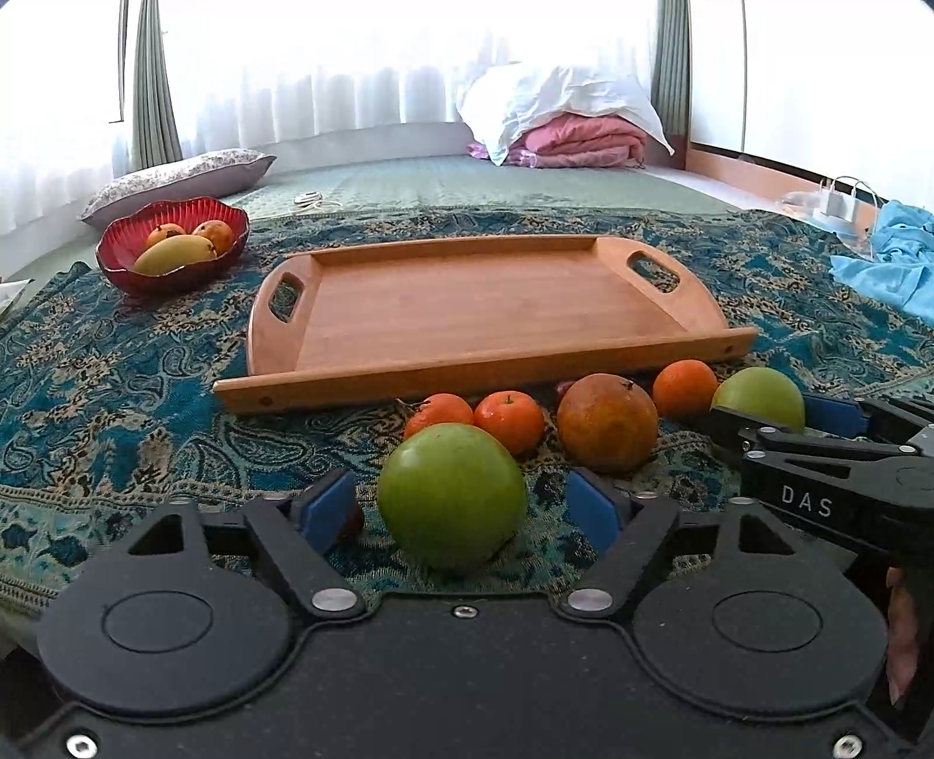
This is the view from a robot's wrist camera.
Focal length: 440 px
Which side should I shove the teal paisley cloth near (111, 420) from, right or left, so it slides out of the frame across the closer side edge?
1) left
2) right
2
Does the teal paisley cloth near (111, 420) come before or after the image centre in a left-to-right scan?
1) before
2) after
1
